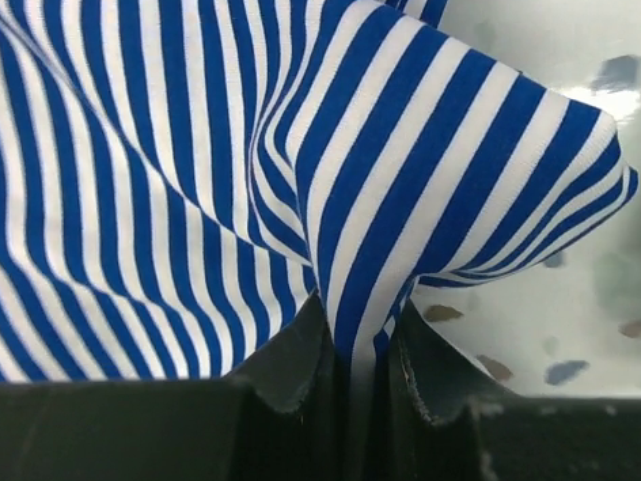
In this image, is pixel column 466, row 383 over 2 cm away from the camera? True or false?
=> true
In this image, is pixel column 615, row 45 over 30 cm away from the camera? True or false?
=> false
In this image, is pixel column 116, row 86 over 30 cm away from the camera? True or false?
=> false
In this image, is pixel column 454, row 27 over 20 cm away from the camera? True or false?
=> false
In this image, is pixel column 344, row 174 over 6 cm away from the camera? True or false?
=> true
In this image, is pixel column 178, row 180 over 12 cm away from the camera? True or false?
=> true
